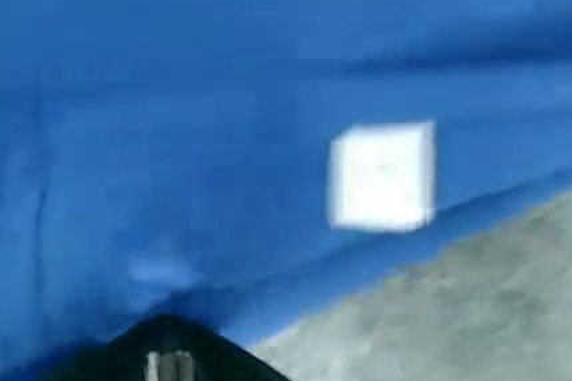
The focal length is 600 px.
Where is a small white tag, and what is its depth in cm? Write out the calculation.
Pixel: (384, 176)
Opposite edges: (327, 176), (435, 176)
Size in pixels = 435 − 327 = 108 px
Physical size ≈ 2.2 cm
Depth = focal length × physical size / size in pixels = 600 × 2.2 / 108 = 12.2 cm
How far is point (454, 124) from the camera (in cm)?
11.6
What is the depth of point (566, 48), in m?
0.113
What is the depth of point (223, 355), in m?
0.115
